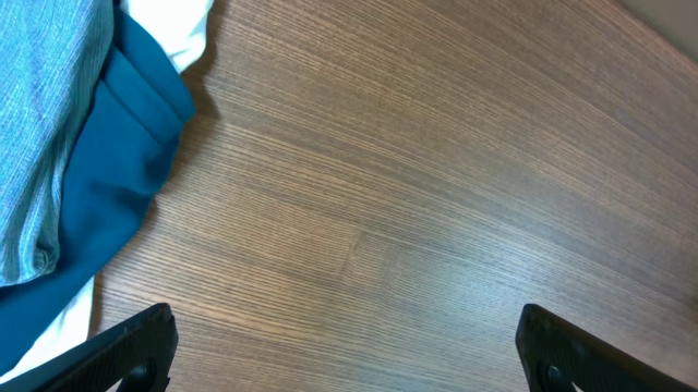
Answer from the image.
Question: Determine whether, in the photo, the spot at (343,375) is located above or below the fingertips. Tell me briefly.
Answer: The spot at (343,375) appears below the fingertips in the photo.

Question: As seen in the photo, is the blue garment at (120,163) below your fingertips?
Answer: No.

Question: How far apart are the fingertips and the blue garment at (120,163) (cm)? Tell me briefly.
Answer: My estimate: 16.4 cm.

